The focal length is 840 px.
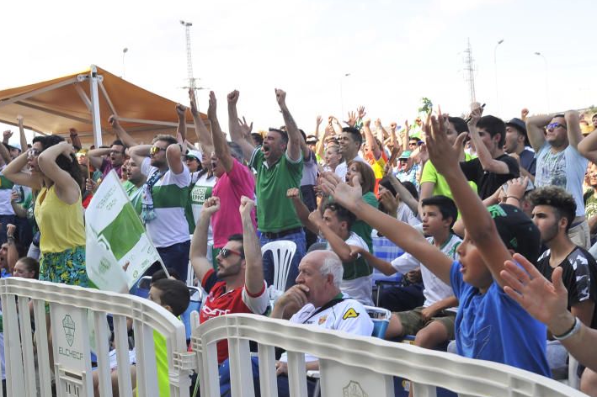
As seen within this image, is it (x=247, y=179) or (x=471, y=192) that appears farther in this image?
(x=247, y=179)

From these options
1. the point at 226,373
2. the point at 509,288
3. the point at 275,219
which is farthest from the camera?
the point at 275,219

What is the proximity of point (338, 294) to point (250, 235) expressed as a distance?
2.73 feet

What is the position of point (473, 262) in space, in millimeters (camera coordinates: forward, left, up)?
(3481, -723, -263)

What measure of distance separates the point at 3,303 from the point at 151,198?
3612mm

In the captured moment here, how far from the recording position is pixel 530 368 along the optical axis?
3.45 meters

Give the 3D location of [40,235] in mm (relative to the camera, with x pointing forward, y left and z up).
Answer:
(7284, 2233, -317)

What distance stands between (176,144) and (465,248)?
19.7 ft

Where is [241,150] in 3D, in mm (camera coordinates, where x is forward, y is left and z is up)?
(9937, 674, 569)

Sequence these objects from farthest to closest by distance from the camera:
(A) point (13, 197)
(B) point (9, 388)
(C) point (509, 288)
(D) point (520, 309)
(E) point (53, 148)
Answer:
(A) point (13, 197), (E) point (53, 148), (B) point (9, 388), (D) point (520, 309), (C) point (509, 288)

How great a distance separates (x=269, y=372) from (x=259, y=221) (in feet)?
16.2

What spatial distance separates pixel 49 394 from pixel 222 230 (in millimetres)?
3304

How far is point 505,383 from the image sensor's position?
2.42 meters

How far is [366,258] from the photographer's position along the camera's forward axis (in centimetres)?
685

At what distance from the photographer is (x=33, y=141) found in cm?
749

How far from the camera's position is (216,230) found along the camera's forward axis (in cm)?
846

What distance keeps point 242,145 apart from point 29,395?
448cm

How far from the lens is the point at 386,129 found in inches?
646

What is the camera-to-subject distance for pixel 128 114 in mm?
17324

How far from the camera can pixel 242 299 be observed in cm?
566

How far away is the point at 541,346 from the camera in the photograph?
3.46m

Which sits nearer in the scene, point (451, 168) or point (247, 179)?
point (451, 168)

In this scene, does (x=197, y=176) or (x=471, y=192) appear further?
(x=197, y=176)
